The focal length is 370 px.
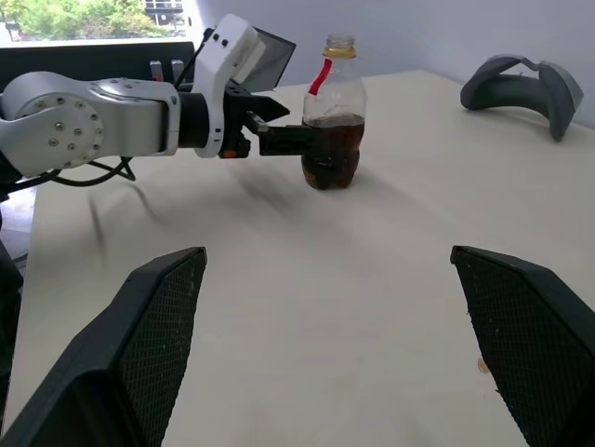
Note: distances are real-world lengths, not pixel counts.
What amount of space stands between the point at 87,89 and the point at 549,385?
31.1cm

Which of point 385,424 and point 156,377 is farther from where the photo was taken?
point 385,424

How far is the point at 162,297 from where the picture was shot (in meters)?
0.073

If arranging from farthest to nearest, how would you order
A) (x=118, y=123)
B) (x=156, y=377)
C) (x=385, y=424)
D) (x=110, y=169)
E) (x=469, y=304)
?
(x=110, y=169), (x=118, y=123), (x=385, y=424), (x=469, y=304), (x=156, y=377)

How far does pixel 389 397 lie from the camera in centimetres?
21.0

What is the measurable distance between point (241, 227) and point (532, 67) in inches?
18.83

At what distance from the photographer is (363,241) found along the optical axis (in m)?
0.330

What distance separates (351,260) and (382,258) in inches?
1.03

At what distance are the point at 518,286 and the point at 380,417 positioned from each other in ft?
0.510

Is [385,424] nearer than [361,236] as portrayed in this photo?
Yes

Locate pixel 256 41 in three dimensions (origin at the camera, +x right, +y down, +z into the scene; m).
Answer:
(-0.030, -0.147, 0.292)

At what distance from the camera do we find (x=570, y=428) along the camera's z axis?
0.062m

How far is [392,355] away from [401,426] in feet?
0.144

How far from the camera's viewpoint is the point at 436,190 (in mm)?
403

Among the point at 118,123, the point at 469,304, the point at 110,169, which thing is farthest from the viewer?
the point at 110,169

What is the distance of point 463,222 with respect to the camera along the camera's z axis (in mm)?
355

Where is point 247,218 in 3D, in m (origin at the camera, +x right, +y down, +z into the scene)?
(-0.044, -0.006, 0.356)

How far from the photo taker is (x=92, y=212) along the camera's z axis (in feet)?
1.185

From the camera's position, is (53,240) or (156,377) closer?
(156,377)

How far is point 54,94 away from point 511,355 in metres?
0.293

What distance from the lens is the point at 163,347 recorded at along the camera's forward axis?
7.2 centimetres

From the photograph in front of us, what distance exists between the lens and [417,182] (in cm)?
41.7

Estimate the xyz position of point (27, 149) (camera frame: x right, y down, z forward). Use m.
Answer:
(-0.182, -0.052, 0.249)
